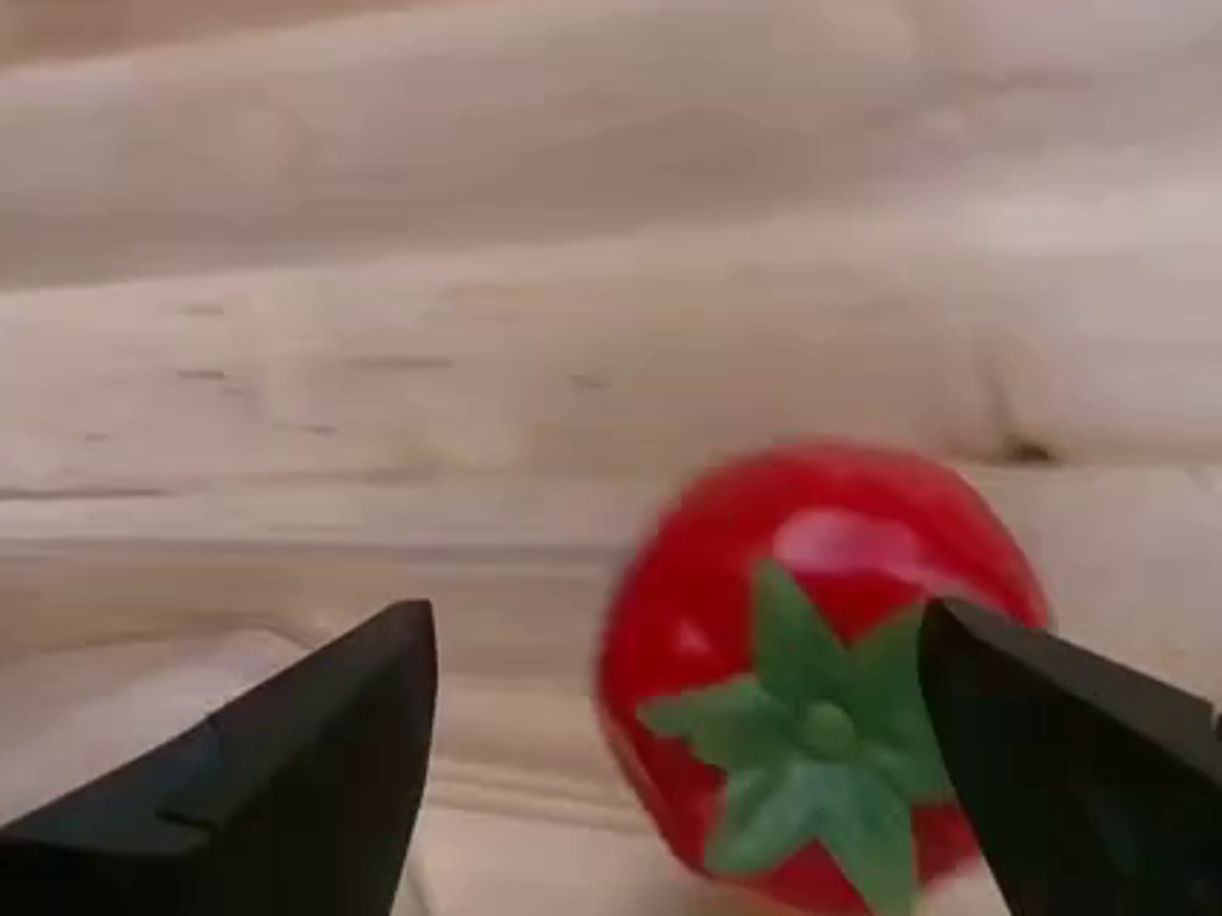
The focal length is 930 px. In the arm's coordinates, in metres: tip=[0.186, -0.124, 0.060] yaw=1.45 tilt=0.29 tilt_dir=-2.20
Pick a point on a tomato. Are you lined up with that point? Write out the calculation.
Tomato: pixel (822, 676)
Going straight down, the gripper lands at: (724, 579)
Offset right in the image ≈ 0.015 m
Offset up in the image ≈ -0.012 m
Image right, in the arm's axes = (cos(yaw), sin(yaw)) = (cos(1.45), sin(1.45)) = (0.121, 0.993)
Image up, in the arm's axes = (-sin(yaw), cos(yaw)) = (-0.993, 0.121)
Move = offset right · image right + offset up · image up = 0.015 · (0.121, 0.993) + (-0.012) · (-0.993, 0.121) = (0.014, 0.013) m
New position = tip + move = (0.186, -0.124) + (0.014, 0.013) = (0.200, -0.111) m
Length of the move = √(0.014² + 0.013²) = 0.019 m
Lined up (within 0.02 m)? 0.019 < 0.02, so yes
